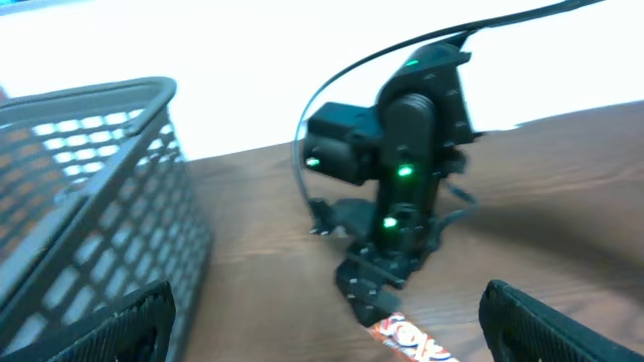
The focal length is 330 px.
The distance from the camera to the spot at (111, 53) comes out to 63.8 cm.
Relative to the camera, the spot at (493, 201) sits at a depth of 55.2 cm.
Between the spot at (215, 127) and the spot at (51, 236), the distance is 58.3 cm.
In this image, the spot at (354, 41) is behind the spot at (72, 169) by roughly 18.3 cm.
